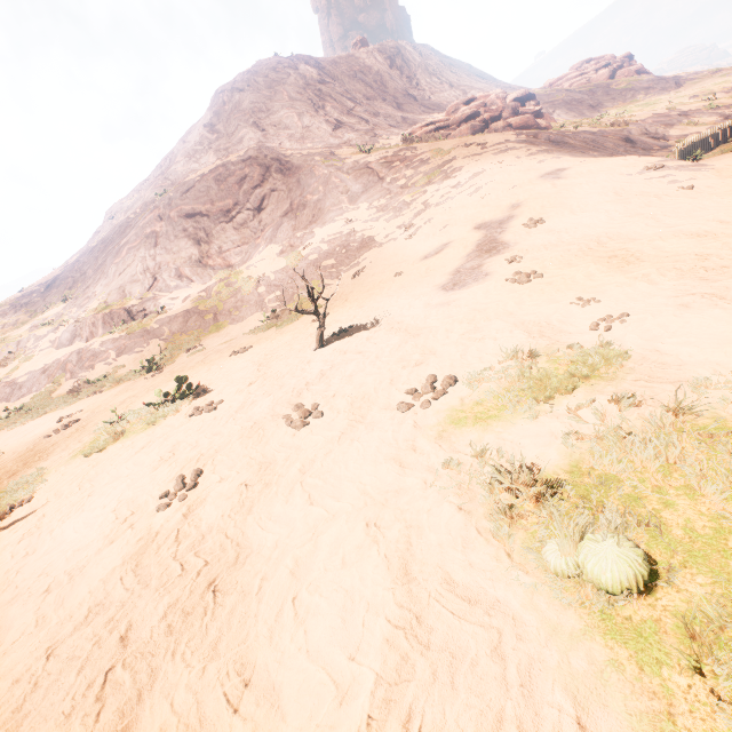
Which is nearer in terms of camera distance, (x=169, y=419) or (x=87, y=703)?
(x=87, y=703)

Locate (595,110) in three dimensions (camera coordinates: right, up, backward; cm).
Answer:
(2833, 3158, -4522)

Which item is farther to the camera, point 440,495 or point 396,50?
point 396,50

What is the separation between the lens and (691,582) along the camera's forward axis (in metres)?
1.90

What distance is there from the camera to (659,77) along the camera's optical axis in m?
47.8

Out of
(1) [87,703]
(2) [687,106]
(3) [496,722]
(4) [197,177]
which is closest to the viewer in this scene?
(3) [496,722]

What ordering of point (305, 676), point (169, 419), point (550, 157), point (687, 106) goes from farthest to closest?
point (687, 106) > point (550, 157) > point (169, 419) > point (305, 676)

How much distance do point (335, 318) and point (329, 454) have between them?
7.74 metres

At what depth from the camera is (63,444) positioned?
29.6 feet

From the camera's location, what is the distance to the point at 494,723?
5.39ft

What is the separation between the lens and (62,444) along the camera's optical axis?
9086mm

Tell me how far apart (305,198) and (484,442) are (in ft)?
76.4

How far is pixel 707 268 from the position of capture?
5410 millimetres

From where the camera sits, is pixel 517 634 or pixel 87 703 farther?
pixel 87 703

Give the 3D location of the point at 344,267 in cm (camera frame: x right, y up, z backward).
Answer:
(-98, 458, -1695)

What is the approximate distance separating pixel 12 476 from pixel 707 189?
18069mm

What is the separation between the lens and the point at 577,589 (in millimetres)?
2002

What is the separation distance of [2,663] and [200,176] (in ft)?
99.7

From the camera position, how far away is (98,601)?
11.0ft

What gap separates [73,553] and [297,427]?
2881 millimetres

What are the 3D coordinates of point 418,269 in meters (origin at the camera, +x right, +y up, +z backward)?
(1.77, 3.28, -12.42)

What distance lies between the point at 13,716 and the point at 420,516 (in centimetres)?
316

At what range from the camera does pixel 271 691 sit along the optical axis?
2.12 metres
